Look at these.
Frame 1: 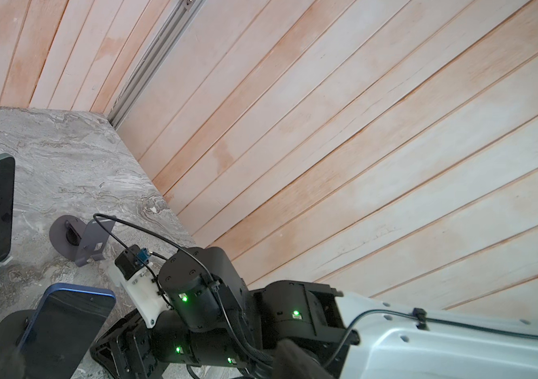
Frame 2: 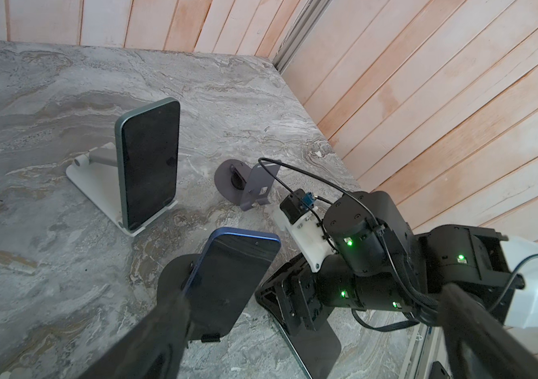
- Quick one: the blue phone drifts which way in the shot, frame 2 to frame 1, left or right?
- Left.
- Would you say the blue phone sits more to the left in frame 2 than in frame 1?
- No.
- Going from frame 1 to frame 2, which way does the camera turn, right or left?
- Left.
